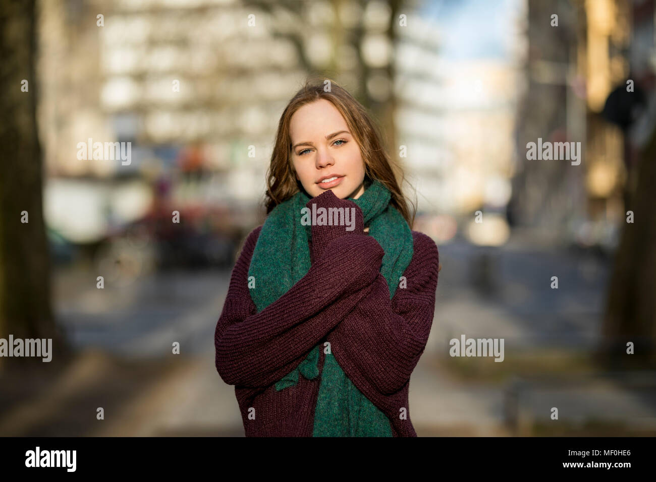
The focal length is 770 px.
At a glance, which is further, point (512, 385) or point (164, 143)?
point (164, 143)

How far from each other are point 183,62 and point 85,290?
8.98m

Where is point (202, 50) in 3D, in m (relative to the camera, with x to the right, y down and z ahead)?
(-4.02, -6.10, 24.69)

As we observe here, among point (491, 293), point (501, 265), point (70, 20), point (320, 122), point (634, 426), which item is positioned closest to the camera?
point (320, 122)

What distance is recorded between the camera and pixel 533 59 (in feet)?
139

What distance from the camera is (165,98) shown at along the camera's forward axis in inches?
2576

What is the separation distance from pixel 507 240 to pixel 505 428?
5331 cm

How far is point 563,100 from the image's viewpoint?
203 feet

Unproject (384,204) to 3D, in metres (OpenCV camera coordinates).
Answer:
(0.18, -0.12, 2.47)

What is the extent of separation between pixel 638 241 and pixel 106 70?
41.5m

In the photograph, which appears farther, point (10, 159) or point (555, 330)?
point (555, 330)

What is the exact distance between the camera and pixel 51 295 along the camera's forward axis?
956cm

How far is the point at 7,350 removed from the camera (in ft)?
28.9

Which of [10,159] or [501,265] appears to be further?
[501,265]

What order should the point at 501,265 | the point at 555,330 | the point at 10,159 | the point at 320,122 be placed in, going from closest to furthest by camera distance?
1. the point at 320,122
2. the point at 10,159
3. the point at 555,330
4. the point at 501,265

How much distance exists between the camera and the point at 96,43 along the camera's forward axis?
34250mm

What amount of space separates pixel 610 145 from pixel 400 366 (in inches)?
1915

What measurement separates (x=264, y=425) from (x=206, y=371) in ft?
27.4

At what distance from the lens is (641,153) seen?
374 inches

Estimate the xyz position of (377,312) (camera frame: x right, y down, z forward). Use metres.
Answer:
(0.14, 0.20, 2.22)

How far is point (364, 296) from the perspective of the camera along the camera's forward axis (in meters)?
2.22

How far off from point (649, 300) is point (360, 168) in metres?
8.07

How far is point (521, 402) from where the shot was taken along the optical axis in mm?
7145
